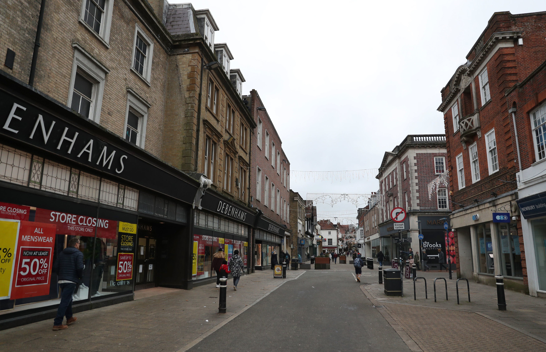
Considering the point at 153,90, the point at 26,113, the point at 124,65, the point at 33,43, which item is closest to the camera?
the point at 26,113

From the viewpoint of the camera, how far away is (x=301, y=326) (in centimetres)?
805

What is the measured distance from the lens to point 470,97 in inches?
795

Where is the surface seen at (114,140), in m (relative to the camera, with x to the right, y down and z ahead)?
(-4.34, -0.96, 9.81)

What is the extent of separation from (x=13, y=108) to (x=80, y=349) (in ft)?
15.1

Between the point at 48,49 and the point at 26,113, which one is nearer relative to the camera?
the point at 26,113

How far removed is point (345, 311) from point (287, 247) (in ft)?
112

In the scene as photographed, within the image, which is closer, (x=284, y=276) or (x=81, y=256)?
(x=81, y=256)

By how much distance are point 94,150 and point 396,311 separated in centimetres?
922

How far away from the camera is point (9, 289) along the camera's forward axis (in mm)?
6922

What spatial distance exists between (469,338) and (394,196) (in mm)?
35003

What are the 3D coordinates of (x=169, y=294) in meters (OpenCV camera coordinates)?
(-3.70, 4.22, 12.76)

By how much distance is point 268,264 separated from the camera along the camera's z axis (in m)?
31.2

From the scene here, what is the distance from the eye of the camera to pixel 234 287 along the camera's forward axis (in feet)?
49.0

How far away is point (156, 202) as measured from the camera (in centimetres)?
1281

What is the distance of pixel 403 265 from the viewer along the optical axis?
2594 centimetres

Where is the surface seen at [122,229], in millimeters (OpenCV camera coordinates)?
(-4469, 1584, 10641)

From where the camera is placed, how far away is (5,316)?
6.79 m

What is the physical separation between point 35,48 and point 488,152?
1862 centimetres

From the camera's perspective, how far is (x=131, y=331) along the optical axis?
23.4 feet

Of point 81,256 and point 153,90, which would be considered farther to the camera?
point 153,90

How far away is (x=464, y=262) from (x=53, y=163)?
21244 millimetres

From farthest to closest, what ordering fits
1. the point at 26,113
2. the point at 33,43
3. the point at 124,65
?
the point at 124,65, the point at 33,43, the point at 26,113
